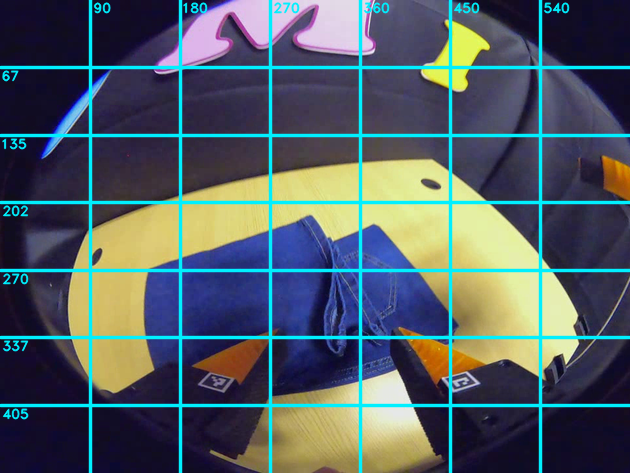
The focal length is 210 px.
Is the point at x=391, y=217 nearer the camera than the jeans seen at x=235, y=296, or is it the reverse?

the jeans seen at x=235, y=296

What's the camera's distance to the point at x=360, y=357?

7.0 inches

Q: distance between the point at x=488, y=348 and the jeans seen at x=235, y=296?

13.1 inches

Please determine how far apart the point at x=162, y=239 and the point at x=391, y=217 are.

16.6 inches

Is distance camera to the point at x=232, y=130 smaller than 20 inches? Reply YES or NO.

YES

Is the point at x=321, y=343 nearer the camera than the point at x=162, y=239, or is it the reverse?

the point at x=321, y=343

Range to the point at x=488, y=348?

6.5 inches

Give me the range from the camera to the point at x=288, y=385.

6.0 inches

